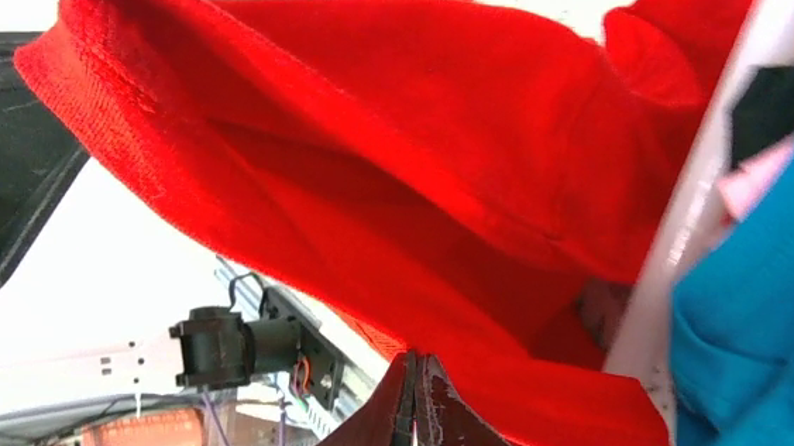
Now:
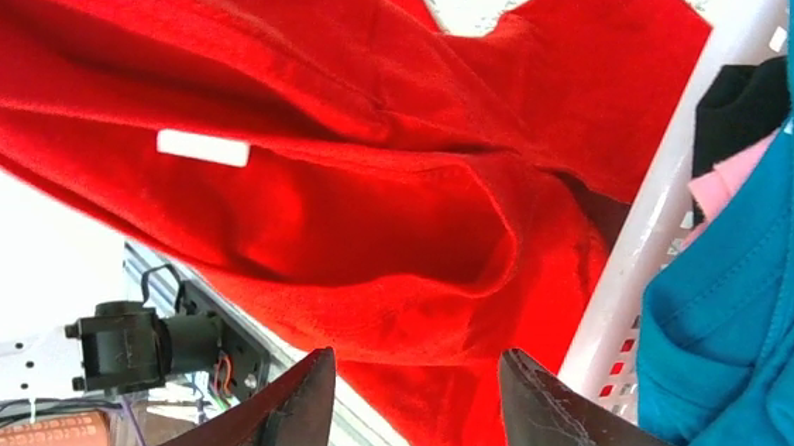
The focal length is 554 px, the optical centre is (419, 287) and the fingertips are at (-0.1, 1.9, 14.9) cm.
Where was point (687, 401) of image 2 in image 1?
[716, 395]
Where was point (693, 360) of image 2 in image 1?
[721, 355]
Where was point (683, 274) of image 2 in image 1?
[711, 273]
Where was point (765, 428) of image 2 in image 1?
out of view
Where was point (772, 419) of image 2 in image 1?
out of view
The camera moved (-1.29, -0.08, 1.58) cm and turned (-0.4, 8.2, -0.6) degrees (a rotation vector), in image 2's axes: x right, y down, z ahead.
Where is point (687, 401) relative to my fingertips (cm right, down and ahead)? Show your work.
In image 1: (716, 395)
Lens distortion: small
Without the rotation = (716, 395) rotated by (0.4, -8.2, 0.6) degrees = (619, 387)
Disparity in x = 619 - 687 = -68 px
Pixels from centre = 619 - 419 = 200 px
Depth = (focal length * move right - pixels from centre * move ahead) / disparity = (554 * (-1.29) - 200 * 1.58) / (-68) = (-714.66 - 316) / (-68) = -1030.66 / (-68) = 15.2 cm
Right of the camera = (x - centre x) * depth / focal length = (687 - 419) * 15.2 / 554 = 7.4 cm
Down from the camera = (y - centre y) * depth / focal length = (401 - 287) * 15.2 / 554 = 3.1 cm
From the fingertips = (right, down, depth) - fingertips = (7.4, 3.1, 15.2) - (-0.1, 1.9, 14.9) = (7.5, 1.2, 0.3) cm
Is that point where the fingertips would close? no
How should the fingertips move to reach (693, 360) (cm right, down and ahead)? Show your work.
In image 1: (721, 355)
Lens distortion: small
Without the rotation = (721, 355) rotated by (0.4, -8.2, 0.6) degrees = (624, 349)
Disparity in x = 624 - 693 = -69 px
Pixels from centre = 624 - 419 = 205 px
Depth = (focal length * move right - pixels from centre * move ahead) / disparity = (554 * (-1.29) - 205 * 1.58) / (-69) = (-714.66 - 323.9) / (-69) = -1038.56 / (-69) = 15.1 cm
Right of the camera = (x - centre x) * depth / focal length = (693 - 419) * 15.1 / 554 = 7.5 cm
Down from the camera = (y - centre y) * depth / focal length = (360 - 287) * 15.1 / 554 = 2.0 cm
From the fingertips = (right, down, depth) - fingertips = (7.5, 2.0, 15.1) - (-0.1, 1.9, 14.9) = (7.6, 0.1, 0.2) cm
Is that point where the fingertips would close? no
